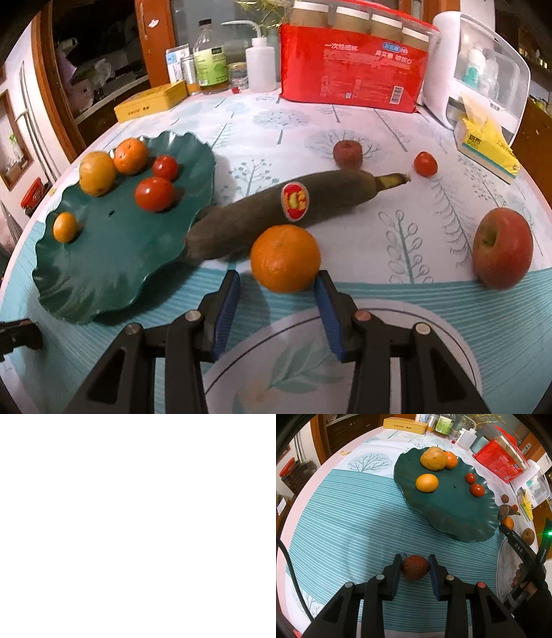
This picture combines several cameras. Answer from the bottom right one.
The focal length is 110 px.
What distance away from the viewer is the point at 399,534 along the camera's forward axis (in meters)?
0.140

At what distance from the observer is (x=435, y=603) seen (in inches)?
4.64

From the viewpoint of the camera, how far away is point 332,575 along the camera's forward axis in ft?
0.322

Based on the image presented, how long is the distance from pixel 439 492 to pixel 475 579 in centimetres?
16.6

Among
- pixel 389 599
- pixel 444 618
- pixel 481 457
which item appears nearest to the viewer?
pixel 389 599

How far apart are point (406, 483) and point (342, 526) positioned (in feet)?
0.371

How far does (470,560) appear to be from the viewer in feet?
0.501

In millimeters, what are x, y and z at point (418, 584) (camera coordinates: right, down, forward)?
(7, 69, 123)

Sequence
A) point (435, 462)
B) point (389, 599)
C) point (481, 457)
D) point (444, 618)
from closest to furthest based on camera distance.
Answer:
point (389, 599)
point (444, 618)
point (435, 462)
point (481, 457)

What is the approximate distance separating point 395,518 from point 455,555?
0.343ft

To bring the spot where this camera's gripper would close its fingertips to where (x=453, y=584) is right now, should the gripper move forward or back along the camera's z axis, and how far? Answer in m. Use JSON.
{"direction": "back", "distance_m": 0.066}

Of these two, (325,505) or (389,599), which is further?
(325,505)

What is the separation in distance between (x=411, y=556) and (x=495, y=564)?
190mm

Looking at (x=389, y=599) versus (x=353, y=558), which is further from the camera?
(x=353, y=558)

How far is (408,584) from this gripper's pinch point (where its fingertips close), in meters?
0.034

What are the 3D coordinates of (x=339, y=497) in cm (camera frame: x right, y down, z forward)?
(-12.1, -5.5, 13.6)

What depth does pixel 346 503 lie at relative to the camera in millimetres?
136

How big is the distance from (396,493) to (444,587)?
147mm

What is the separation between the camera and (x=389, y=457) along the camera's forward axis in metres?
0.194

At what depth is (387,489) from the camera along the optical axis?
0.160 metres

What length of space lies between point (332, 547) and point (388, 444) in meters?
0.291

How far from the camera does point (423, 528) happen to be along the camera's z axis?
5.97 inches

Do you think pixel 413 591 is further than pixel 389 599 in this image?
Yes

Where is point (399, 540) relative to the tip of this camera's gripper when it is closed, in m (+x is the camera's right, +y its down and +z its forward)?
(-0.019, -0.022, 0.006)

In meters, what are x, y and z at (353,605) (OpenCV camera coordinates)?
(-0.040, 0.050, 0.050)

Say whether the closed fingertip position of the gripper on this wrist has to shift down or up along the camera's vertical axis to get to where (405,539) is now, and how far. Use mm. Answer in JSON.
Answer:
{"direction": "up", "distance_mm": 24}

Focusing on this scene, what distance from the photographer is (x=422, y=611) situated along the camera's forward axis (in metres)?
0.111
